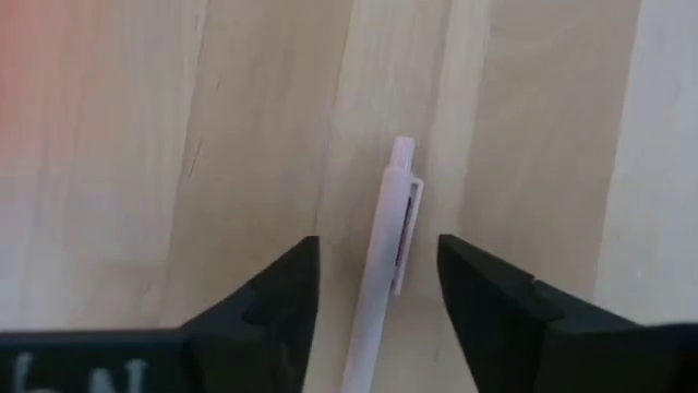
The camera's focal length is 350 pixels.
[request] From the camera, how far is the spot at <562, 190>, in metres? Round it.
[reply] ~0.11 m
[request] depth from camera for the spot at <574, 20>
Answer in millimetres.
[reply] ~115 mm
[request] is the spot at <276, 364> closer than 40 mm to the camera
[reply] no
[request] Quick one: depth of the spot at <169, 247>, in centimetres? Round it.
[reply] ~12 cm
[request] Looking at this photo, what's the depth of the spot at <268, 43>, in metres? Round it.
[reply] ~0.12 m
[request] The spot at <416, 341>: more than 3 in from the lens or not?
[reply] yes
